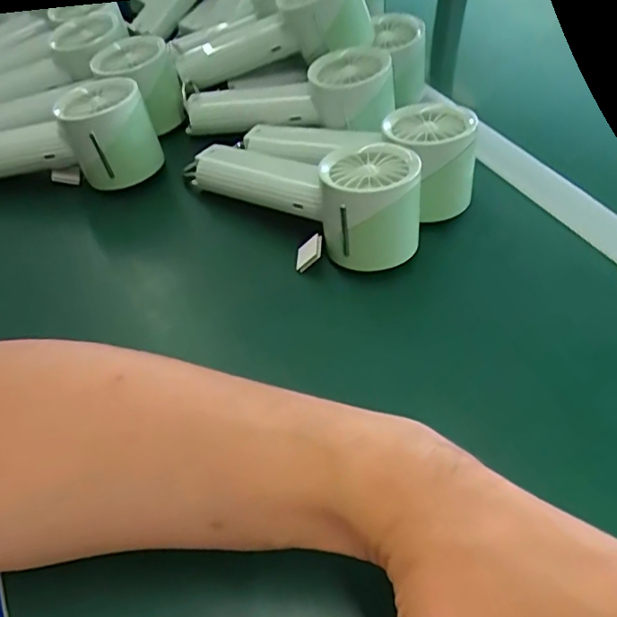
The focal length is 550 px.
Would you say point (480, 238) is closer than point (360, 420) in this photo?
No

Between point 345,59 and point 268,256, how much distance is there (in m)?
0.169

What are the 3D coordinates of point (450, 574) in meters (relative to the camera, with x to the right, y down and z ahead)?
(0.044, 0.082, 0.169)

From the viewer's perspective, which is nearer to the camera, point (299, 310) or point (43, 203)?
point (299, 310)

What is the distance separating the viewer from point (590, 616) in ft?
0.499

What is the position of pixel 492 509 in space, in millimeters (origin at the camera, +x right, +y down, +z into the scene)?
(59, 65, 178)

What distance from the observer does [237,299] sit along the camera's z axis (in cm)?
37.6

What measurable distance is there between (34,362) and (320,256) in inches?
7.39

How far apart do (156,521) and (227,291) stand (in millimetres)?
185

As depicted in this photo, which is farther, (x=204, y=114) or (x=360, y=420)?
(x=204, y=114)

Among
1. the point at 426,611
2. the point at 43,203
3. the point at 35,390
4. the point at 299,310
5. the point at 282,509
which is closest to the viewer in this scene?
the point at 426,611

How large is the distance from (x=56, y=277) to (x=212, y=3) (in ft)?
1.088

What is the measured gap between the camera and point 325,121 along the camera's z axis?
1.380 feet

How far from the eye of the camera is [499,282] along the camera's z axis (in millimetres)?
367

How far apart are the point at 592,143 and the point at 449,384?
120.0cm

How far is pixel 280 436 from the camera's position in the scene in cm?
20.5

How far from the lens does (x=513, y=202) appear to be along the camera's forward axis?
0.384 m

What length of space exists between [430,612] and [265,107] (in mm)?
405

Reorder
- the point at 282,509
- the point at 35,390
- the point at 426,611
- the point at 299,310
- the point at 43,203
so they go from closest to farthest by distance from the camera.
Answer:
the point at 426,611, the point at 282,509, the point at 35,390, the point at 299,310, the point at 43,203

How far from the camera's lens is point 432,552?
17.4 cm

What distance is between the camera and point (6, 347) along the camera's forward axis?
241mm

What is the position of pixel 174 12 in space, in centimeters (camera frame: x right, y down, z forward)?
(-14.1, -31.2, 58.2)

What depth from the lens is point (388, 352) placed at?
375 millimetres
